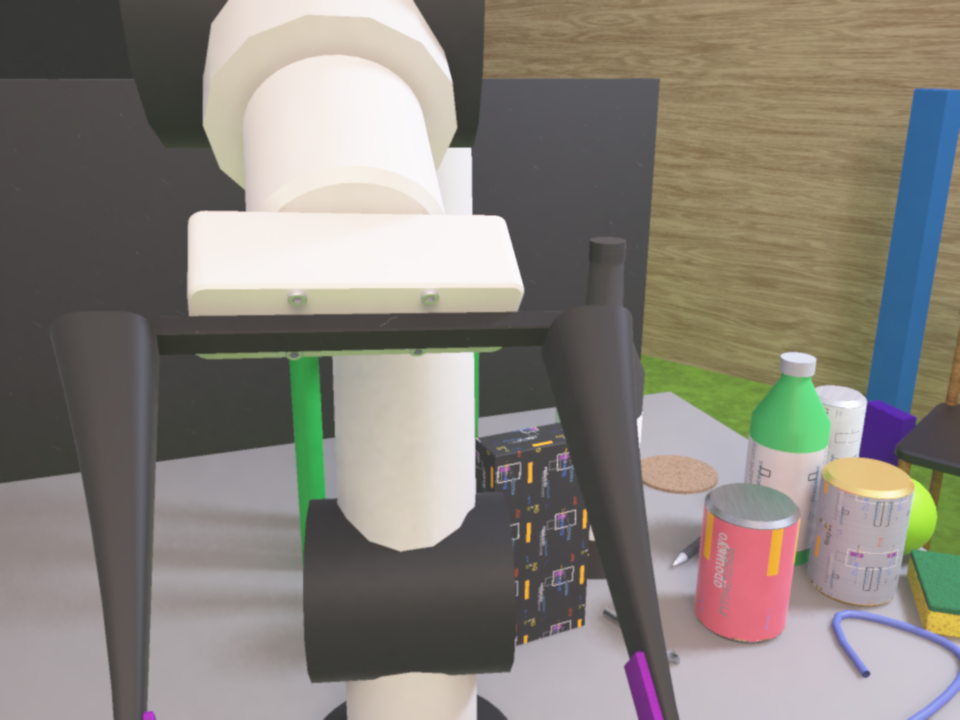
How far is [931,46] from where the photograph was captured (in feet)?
10.308

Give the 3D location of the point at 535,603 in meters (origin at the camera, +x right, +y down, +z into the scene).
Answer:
(0.044, 0.193, 0.713)

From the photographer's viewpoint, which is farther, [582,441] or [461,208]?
[461,208]

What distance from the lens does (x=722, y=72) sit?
3.649 metres

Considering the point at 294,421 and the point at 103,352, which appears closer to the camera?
the point at 103,352

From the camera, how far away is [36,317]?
1040mm

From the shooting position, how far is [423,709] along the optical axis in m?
0.509

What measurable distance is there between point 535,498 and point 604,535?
0.473 metres

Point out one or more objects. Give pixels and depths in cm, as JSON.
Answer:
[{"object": "can", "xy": [860, 531], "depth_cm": 74.9}, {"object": "box", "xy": [540, 526], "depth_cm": 69.2}]

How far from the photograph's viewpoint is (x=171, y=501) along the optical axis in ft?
3.101

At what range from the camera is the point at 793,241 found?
362.7 cm

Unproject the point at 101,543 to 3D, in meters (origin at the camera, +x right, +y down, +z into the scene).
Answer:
(-0.076, 0.037, 0.182)

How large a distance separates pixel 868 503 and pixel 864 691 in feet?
0.492

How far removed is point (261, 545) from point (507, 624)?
1.453 feet

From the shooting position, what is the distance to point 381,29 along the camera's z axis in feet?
0.860

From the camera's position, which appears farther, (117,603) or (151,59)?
(151,59)

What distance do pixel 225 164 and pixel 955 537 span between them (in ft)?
9.280

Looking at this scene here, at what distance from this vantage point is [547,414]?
1182mm
